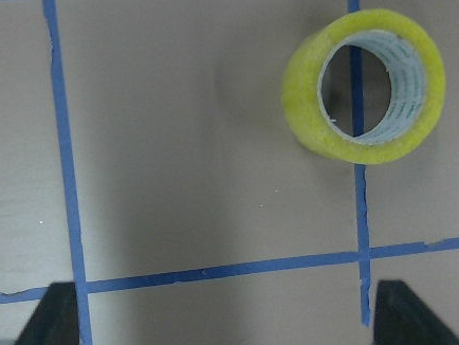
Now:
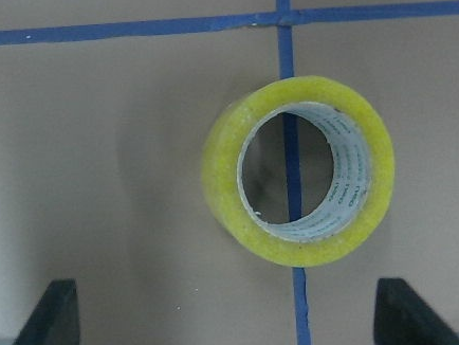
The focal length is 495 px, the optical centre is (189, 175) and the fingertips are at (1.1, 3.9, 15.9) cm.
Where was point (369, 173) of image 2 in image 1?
[424, 89]
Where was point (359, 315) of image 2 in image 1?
[410, 216]
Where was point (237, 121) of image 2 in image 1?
[318, 45]
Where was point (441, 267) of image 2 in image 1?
out of view
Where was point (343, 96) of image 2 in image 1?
[404, 25]
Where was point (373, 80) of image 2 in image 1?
[425, 19]
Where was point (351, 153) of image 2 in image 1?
[408, 76]
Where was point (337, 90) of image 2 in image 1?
[400, 20]
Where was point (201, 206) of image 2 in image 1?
[282, 122]
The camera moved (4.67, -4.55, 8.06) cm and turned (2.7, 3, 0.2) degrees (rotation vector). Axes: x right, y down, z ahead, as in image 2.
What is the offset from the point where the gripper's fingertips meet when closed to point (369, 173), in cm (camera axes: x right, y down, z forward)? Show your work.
Same point in image 1: (424, 89)
Lens distortion: small
Without the rotation = (424, 89) rotated by (-2.7, -3, -0.2) degrees = (391, 114)
Parallax in y = 114 - 173 = -59 px
Pixels from centre = 114 - 175 = -61 px
Depth = (focal length × move down - pixels from centre × move ahead) / parallax = (495 × (-4.55) - (-61) × 8.06) / (-59) = (-2252.25 - (-491.66)) / (-59) = -1760.59 / (-59) = 29.8 cm
Right of the camera = (x - centre x) × depth / focal length = (369 - 189) × 29.8 / 495 = 10.8 cm
Down from the camera = (y - centre y) × depth / focal length = (173 - 175) × 29.8 / 495 = -0.1 cm
Offset = (right, down, depth) - fingertips = (10.8, -0.1, 29.8) - (1.1, 3.9, 15.9) = (9.7, -4.0, 13.9) cm
Is that point where the fingertips would close? no
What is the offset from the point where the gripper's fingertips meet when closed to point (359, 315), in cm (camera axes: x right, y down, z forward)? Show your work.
Same point in image 1: (410, 216)
Lens distortion: small
Without the rotation = (410, 216) rotated by (-2.7, -3, -0.2) degrees = (381, 238)
Parallax in y = 238 - 315 = -77 px
Pixels from centre = 238 - 175 = 63 px
Depth = (focal length × move down - pixels from centre × move ahead) / parallax = (495 × (-4.55) - 63 × 8.06) / (-77) = (-2252.25 - 507.78) / (-77) = -2760.03 / (-77) = 35.8 cm
Right of the camera = (x - centre x) × depth / focal length = (359 - 189) × 35.8 / 495 = 12.3 cm
Down from the camera = (y - centre y) × depth / focal length = (315 - 175) × 35.8 / 495 = 10.1 cm
Offset = (right, down, depth) - fingertips = (12.3, 10.1, 35.8) - (1.1, 3.9, 15.9) = (11.2, 6.2, 19.9) cm
Is that point where the fingertips would close? no
